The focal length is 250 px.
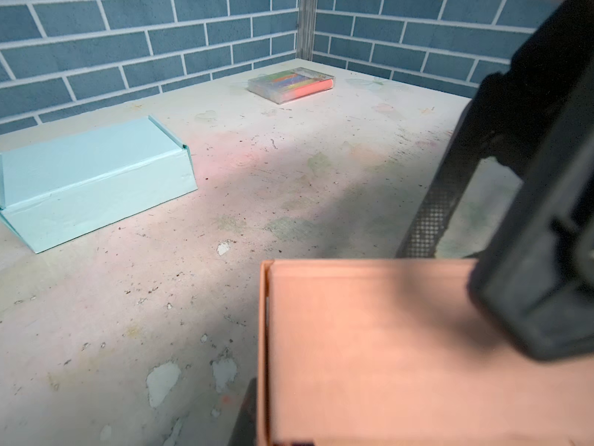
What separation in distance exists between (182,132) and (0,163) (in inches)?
7.88

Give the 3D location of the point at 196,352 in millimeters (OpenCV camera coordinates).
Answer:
(-63, 75, 144)

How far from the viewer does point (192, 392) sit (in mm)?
128

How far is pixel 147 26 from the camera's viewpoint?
455mm

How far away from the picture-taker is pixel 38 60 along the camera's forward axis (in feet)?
1.182

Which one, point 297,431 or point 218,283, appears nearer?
point 297,431

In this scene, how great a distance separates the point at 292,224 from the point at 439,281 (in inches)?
6.85

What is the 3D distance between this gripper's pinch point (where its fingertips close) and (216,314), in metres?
0.086

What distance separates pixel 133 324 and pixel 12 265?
128 mm

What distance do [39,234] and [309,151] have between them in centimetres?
29.1

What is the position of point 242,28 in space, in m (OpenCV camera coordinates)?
(-0.133, -0.417, 0.601)

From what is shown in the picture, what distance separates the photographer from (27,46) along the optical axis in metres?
0.347

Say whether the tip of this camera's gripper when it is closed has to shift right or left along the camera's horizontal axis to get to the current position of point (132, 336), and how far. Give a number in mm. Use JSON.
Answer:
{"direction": "left", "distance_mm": 95}

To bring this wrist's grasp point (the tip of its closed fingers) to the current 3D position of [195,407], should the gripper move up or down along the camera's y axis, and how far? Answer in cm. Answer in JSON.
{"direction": "down", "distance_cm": 3.5}

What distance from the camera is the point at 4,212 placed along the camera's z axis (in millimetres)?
161

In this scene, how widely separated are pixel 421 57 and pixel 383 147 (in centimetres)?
37.4

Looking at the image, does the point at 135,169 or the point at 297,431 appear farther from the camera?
the point at 135,169

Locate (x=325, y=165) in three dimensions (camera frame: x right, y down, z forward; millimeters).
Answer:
(31, -63, 315)

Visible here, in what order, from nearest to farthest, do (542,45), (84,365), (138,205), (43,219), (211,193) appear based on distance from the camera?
(542,45) < (84,365) < (43,219) < (138,205) < (211,193)

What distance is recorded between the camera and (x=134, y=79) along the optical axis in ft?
1.540

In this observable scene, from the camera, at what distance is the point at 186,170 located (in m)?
0.247

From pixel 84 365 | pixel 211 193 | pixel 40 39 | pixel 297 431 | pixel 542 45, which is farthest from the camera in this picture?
pixel 40 39

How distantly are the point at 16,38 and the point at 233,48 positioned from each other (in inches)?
15.32

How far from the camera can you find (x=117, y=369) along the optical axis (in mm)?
131

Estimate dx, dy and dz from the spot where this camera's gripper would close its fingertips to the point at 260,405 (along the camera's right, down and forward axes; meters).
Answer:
(0.005, -0.026, -0.045)

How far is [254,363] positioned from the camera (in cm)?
14.2

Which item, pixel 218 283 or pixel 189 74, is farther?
pixel 189 74
